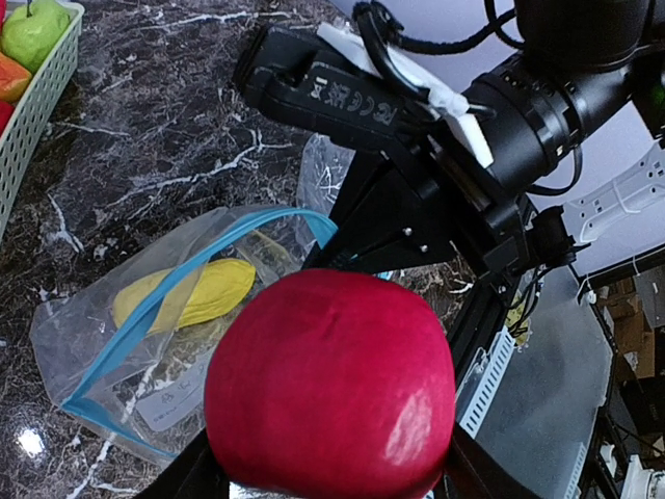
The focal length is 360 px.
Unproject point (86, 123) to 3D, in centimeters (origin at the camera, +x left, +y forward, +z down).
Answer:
(25.3, 30.7, -13.6)

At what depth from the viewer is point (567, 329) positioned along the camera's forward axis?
0.60 m

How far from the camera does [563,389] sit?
0.53 m

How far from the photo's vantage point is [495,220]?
121 millimetres

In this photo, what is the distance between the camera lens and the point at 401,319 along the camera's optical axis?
8.2 centimetres

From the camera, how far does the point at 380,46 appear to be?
87 mm

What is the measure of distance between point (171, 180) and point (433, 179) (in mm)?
280

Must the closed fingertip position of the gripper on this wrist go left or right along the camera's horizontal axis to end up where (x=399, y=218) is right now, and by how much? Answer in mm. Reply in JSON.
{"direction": "right", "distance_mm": 30}

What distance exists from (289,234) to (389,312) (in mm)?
302

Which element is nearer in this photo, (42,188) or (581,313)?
(42,188)

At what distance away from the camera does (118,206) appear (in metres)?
0.30

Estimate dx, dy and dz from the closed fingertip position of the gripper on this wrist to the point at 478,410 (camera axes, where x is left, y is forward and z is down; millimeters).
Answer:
(-206, 324, 160)

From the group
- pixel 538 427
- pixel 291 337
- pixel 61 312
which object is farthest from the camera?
pixel 538 427

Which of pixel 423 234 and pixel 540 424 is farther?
pixel 540 424

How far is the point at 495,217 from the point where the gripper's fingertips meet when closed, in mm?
94

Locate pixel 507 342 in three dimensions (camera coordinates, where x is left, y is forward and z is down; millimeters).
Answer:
(-283, 487, 141)

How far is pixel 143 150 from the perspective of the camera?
0.33 m

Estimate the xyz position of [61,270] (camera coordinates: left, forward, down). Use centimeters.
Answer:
(23.1, 25.6, 1.8)

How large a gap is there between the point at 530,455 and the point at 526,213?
1.530ft

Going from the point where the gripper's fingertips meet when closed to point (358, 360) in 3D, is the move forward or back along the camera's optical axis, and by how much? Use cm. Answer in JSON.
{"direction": "back", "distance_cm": 2.1}

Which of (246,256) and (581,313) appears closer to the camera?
(246,256)

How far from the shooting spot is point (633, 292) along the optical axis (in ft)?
7.08

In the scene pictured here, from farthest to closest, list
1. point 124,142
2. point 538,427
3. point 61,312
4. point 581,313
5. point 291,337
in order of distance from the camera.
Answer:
1. point 581,313
2. point 538,427
3. point 124,142
4. point 61,312
5. point 291,337

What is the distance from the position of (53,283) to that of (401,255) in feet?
0.94

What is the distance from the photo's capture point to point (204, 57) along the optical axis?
0.41m

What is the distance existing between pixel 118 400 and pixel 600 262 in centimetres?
89.5

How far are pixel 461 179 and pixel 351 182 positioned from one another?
54mm
